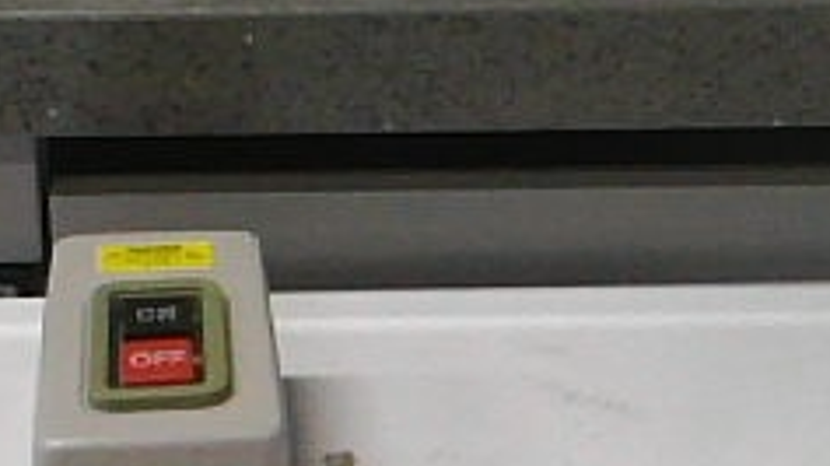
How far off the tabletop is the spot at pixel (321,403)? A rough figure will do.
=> It's 0 mm up.
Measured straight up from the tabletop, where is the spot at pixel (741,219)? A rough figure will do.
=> It's 19 mm up.
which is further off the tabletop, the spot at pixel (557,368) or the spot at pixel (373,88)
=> The spot at pixel (373,88) is higher.
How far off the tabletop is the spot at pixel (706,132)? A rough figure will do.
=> Its height is 47 mm.
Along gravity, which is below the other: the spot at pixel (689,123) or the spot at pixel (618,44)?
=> It's the spot at pixel (689,123).
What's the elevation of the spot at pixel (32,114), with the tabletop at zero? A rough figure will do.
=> It's 64 mm up.
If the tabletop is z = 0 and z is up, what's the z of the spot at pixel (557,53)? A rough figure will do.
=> It's 81 mm up.
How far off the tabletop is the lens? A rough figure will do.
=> The camera is at 266 mm.
